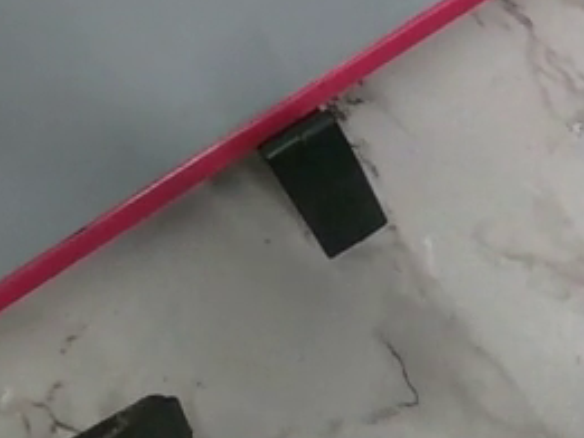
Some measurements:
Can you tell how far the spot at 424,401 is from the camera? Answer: about 0.201 m
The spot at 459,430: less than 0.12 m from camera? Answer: no
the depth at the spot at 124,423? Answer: about 0.130 m
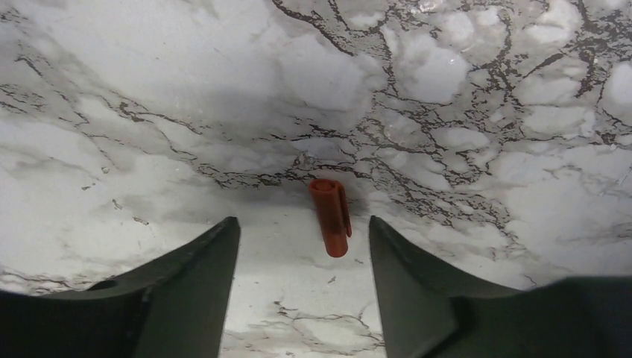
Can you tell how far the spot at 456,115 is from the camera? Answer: about 0.133 m
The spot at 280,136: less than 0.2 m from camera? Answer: yes
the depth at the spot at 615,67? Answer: about 0.127 m
